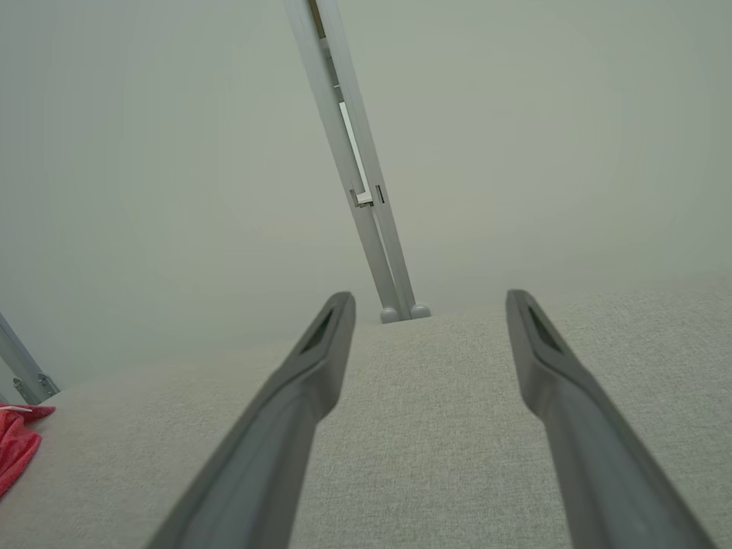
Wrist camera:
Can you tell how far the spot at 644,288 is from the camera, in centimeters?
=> ~41.3 centimeters
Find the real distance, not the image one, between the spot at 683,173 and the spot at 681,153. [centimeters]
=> ~3.5 centimeters
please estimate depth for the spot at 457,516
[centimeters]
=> ~24.5 centimeters
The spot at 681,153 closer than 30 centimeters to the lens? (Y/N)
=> N
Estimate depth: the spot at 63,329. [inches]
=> ~41.6 inches
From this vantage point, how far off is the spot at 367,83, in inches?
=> ~26.1 inches
